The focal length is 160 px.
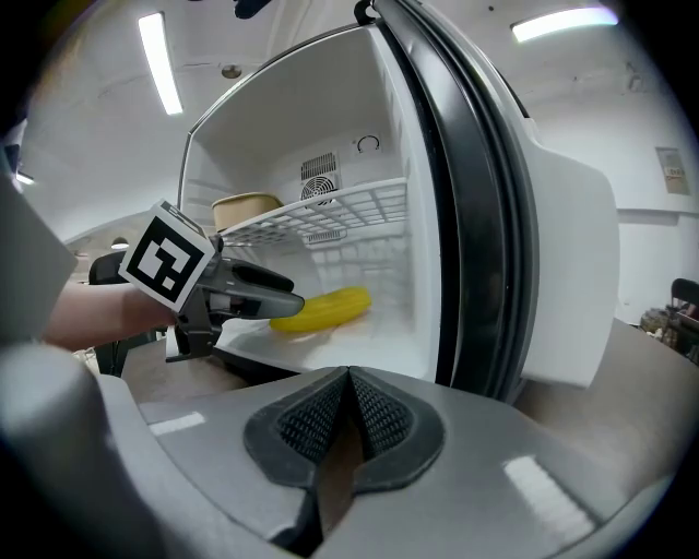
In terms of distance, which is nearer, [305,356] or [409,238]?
[305,356]

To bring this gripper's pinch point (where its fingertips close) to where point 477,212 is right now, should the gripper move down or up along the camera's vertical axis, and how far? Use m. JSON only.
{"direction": "up", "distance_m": 0.086}

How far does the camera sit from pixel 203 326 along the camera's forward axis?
0.416 feet

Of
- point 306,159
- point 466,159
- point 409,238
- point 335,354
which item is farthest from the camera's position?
point 306,159

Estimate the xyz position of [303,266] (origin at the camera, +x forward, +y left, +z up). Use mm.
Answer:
(393, 116, 32)

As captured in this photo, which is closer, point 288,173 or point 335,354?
point 335,354

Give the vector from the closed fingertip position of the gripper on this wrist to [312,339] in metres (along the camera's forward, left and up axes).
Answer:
(0.108, 0.045, -0.028)

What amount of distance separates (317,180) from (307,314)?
302 mm

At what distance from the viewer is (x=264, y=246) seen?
0.406 meters

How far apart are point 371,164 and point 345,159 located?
6.3 centimetres

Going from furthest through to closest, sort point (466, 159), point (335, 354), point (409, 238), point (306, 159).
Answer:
point (306, 159), point (409, 238), point (335, 354), point (466, 159)

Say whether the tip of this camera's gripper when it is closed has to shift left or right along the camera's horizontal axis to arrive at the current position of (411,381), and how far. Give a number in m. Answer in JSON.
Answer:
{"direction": "right", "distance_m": 0.043}

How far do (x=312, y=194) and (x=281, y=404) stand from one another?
38.9 centimetres

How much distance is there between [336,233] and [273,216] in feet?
0.573

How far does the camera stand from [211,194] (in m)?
0.263

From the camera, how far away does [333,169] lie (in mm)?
332

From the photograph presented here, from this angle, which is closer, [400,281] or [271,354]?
[271,354]

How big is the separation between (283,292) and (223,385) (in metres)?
0.177

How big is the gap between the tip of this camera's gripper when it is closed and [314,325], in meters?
0.137

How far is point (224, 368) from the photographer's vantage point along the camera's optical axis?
0.221 metres

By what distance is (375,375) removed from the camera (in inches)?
3.77

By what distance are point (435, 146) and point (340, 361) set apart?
205 mm

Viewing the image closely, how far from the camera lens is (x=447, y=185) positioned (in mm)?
89

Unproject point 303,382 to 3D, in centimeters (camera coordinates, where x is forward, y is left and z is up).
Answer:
(8.5, 2.8, -6.0)

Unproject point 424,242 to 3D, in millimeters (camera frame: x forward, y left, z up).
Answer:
(113, -54, 27)

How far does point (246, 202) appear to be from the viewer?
0.218 meters

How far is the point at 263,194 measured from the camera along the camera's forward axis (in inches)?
8.97
